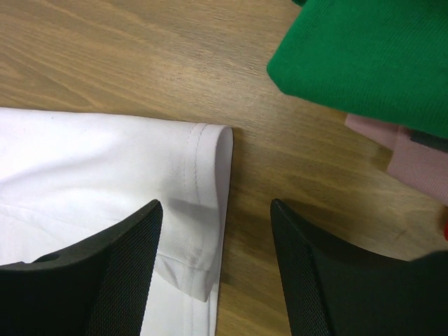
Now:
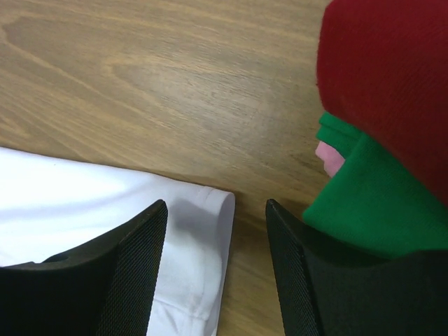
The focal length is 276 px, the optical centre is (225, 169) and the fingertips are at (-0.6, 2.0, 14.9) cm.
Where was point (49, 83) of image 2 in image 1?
[35, 17]
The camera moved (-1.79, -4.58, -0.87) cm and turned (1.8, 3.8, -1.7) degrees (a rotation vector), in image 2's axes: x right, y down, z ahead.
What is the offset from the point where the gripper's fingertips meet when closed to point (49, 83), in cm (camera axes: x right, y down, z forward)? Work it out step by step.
In image 1: (35, 17)
Lens distortion: small
With the camera's turn undone = (35, 17) rotated by (-1.8, -3.8, 1.7) degrees = (15, 15)
Shift in y = 15 - 83 = -68 px
Pixels from centre = 15 - 169 = -154 px
Depth = (focal length * move down - pixels from centre * move ahead) / shift = (276 * (-4.58) - (-154) * (-0.87)) / (-68) = (-1264.08 - 133.98) / (-68) = -1398.06 / (-68) = 20.6 cm
Right of the camera: about -13.4 cm
Down from the camera: about -6.5 cm
From the fingertips = (right, down, depth) - fingertips = (-13.4, -6.5, 20.6) - (-0.6, 2.0, 14.9) = (-12.8, -8.5, 5.7) cm
Between the fingers? no
